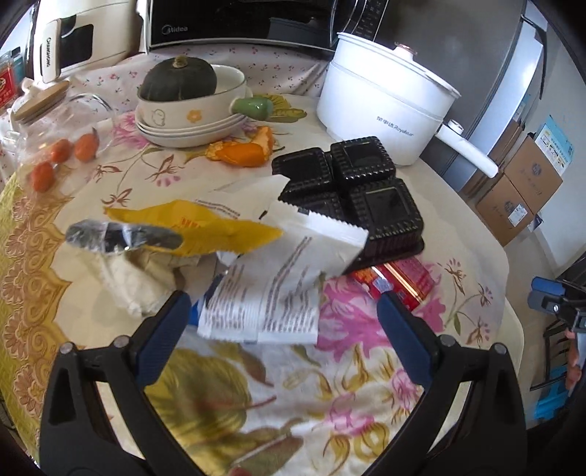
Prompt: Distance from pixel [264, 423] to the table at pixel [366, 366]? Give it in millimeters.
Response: Straight line: 93 millimeters.

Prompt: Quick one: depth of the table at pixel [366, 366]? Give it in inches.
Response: Somewhere near 6.0 inches.

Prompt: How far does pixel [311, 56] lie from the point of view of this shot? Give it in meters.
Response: Somewhere near 0.381 meters.

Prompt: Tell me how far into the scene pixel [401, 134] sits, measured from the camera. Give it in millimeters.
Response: Close to 279 millimeters.

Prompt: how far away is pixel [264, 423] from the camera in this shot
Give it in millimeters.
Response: Depth: 113 millimeters.

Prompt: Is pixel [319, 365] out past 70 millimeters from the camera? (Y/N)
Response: Y

